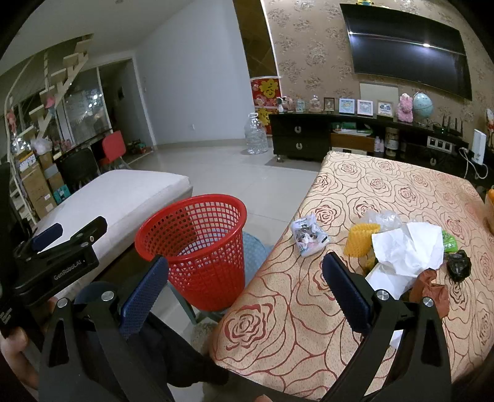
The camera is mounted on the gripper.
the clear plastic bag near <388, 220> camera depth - 9.6 in.
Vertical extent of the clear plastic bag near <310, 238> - 1.4 in.
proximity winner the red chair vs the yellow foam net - The yellow foam net.
